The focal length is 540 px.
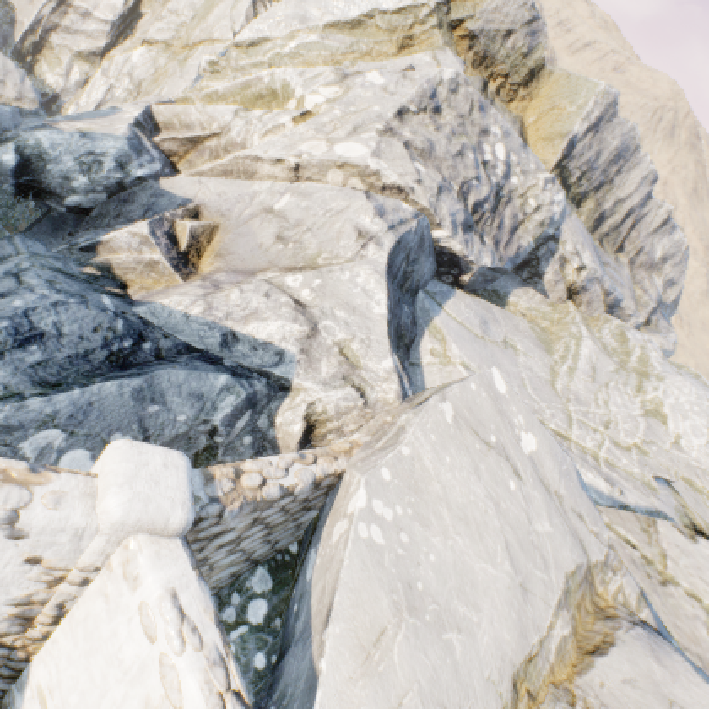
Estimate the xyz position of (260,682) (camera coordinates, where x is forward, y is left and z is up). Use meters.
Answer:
(5.57, 0.95, -3.23)

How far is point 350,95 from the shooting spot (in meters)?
12.8

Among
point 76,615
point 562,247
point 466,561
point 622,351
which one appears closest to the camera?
point 76,615

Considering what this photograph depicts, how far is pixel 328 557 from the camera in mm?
5681

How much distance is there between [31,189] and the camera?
11312 millimetres

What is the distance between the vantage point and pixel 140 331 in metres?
7.32

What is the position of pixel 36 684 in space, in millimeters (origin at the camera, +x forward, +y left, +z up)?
(4632, 2737, -2814)

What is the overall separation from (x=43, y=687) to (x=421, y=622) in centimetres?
330

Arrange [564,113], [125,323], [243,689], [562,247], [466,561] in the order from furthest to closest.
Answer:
[564,113]
[562,247]
[125,323]
[466,561]
[243,689]

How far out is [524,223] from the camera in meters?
16.8

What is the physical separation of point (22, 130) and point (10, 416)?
920 cm

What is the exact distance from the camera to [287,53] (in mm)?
19165

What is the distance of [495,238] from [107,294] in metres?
11.2

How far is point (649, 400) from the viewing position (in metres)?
12.8

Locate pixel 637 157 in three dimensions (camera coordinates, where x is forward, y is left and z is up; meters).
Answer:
(22.87, -11.57, 8.19)

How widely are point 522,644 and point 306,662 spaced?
2109mm

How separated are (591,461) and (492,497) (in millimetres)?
4712

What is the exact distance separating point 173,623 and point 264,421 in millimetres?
3853

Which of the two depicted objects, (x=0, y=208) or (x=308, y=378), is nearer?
(x=308, y=378)

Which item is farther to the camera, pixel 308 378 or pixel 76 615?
pixel 308 378

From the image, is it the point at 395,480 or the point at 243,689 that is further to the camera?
the point at 395,480

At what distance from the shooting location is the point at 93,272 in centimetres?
921

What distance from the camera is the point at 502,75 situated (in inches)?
834
